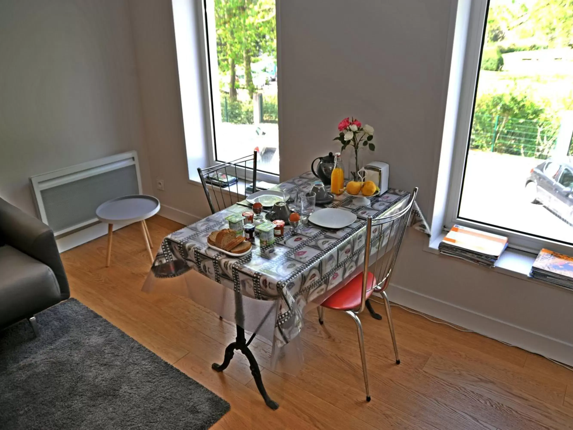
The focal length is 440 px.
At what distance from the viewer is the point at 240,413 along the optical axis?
1972mm

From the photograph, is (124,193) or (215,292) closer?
(215,292)

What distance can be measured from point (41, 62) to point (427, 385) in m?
3.12

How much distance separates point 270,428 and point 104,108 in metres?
2.69

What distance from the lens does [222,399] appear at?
2.04 m

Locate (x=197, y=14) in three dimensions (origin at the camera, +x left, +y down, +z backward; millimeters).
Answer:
(666, -1495, -3272)

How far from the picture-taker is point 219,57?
3.33 m

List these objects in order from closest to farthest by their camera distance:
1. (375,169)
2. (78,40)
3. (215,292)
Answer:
(215,292), (375,169), (78,40)

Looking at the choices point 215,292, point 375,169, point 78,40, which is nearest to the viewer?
point 215,292

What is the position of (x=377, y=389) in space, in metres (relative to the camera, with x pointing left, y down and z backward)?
(-0.43, 0.83, -2.08)

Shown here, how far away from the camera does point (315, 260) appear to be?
1740mm

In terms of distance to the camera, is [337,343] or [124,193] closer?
[337,343]

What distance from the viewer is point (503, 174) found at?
2332mm

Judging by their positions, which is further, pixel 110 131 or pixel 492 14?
pixel 110 131

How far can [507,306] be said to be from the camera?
230cm

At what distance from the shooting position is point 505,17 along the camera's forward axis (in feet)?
6.92

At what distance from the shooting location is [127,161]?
359cm

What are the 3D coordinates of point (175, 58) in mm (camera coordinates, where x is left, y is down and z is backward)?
(817, -1153, -3241)

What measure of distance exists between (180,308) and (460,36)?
214 centimetres

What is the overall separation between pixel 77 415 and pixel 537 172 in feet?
8.21

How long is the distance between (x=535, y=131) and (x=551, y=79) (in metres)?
0.25

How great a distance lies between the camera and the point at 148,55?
135 inches

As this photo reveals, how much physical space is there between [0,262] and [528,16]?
2952 millimetres
